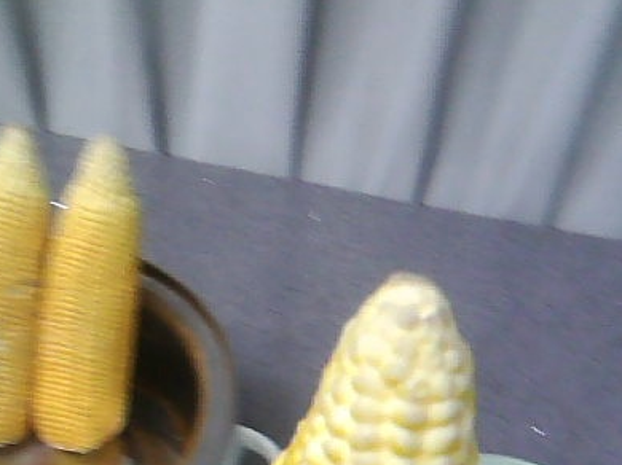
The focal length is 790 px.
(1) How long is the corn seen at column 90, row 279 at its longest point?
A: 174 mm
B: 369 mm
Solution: A
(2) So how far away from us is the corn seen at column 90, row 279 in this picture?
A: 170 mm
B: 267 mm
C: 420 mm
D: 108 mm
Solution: C
